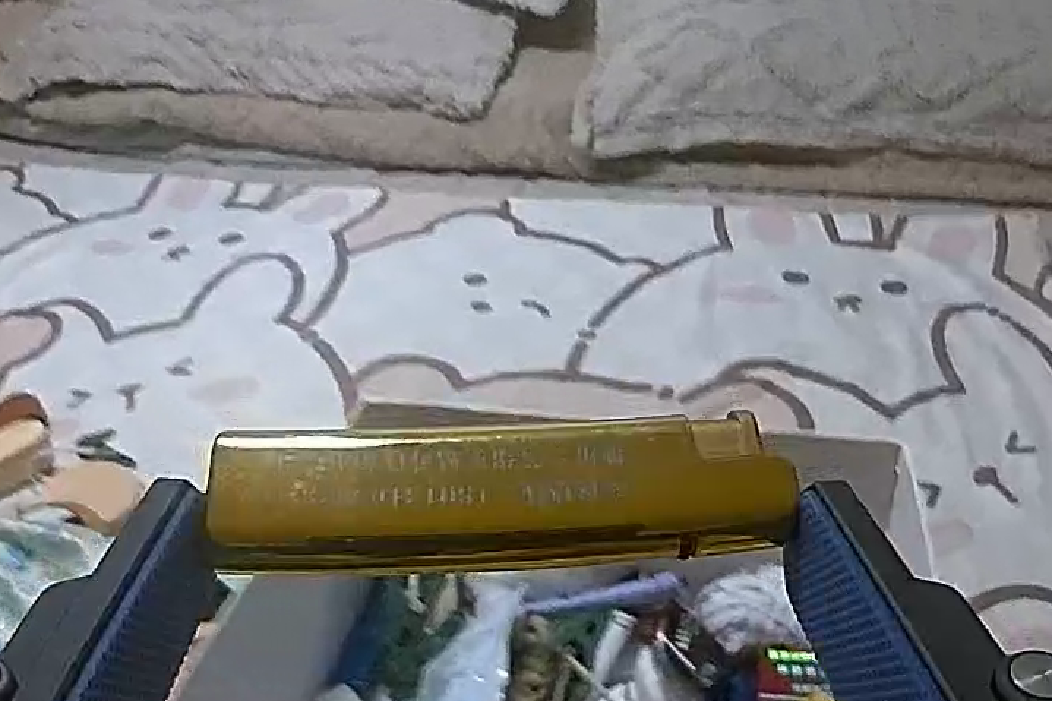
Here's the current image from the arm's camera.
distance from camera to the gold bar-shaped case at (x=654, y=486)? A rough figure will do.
0.11 meters
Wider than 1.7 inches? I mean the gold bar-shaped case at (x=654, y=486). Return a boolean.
false
